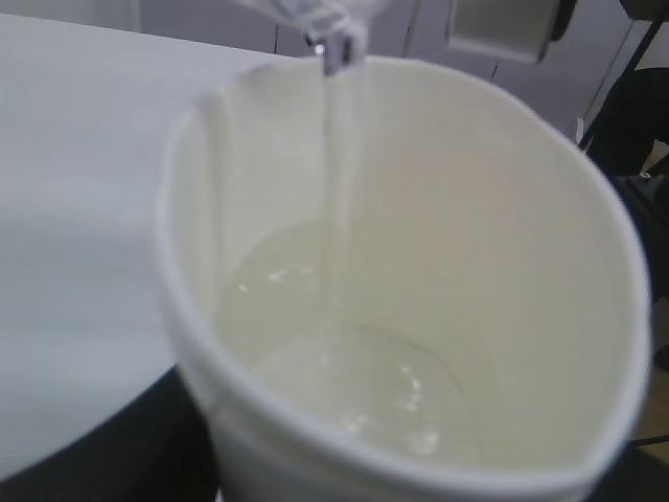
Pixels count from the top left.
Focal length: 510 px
Input: does the surface at <143, 80> sit closer to the lens than the surface at <613, 21> does
Output: yep
Input: How far is it from the surface at <66, 358> over to the surface at <134, 84> in m? Tell me briefly.
Output: Straight line: 0.241 meters.
Input: Estimate how far from the lens the surface at <134, 84> is. In m, please. Tell me briefly.
Output: About 0.377 meters.
Input: How far does the surface at <525, 74> lie from the point of view of this shot in m? Tell me briefly.
Output: Approximately 1.578 meters.
Input: How far is the surface at <158, 306> from where the picture was taken in m? Tell me briefly.
Output: 0.225 meters, roughly.
Input: What is the depth value of the surface at <66, 358> in m? Answer in a sentence.
Output: Its depth is about 0.199 meters.
Input: Estimate the true distance between the surface at <613, 21> and the surface at <525, 74>. In m, please. Tell me briefly.
Output: About 0.261 meters.
